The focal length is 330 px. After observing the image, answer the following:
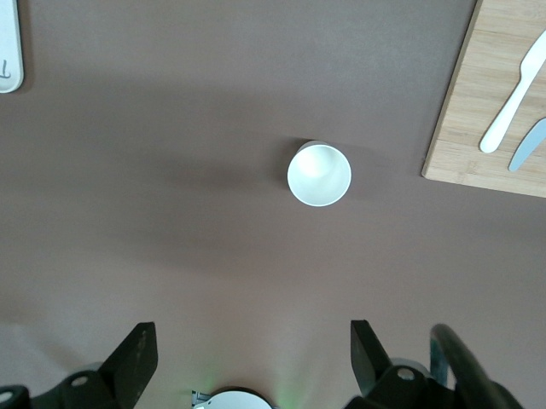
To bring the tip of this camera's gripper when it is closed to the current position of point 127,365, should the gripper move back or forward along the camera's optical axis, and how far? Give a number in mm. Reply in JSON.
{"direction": "back", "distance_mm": 44}

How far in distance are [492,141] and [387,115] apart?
0.460ft

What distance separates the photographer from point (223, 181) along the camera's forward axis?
19.29 inches

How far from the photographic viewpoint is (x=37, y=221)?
1.759ft

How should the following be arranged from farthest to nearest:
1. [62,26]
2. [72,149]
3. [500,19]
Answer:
1. [72,149]
2. [62,26]
3. [500,19]

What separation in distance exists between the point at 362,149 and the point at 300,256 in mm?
193

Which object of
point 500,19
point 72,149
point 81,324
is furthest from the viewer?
point 81,324

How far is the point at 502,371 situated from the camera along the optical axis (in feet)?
1.947

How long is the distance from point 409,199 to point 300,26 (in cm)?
28.1

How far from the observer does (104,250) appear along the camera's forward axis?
0.548 metres

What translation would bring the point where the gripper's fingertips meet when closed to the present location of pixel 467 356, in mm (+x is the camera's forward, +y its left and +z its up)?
(-66, -69, 15)

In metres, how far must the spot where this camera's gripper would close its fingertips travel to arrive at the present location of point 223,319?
0.456

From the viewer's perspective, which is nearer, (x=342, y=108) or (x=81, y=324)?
(x=342, y=108)

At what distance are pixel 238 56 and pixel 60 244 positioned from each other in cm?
42.4

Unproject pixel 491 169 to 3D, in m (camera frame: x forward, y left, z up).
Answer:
(0.445, -0.295, 0.050)

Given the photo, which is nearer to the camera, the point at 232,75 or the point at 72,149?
the point at 232,75

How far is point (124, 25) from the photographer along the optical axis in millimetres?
419

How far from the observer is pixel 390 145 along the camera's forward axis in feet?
1.496

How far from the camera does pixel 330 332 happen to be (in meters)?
0.585

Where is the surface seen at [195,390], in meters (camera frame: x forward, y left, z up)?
(0.663, 0.160, -0.375)

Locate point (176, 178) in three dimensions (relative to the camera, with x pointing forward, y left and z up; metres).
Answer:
(0.493, 0.148, 0.041)

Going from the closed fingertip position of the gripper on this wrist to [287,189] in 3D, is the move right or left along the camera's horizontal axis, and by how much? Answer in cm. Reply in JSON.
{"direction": "right", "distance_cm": 2.9}

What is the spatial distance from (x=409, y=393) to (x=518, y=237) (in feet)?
1.699

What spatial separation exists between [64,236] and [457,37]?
64.6cm

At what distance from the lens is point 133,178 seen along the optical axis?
1.631 feet

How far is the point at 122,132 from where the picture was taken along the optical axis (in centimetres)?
47.2

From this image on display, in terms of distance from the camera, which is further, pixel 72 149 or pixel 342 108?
pixel 72 149
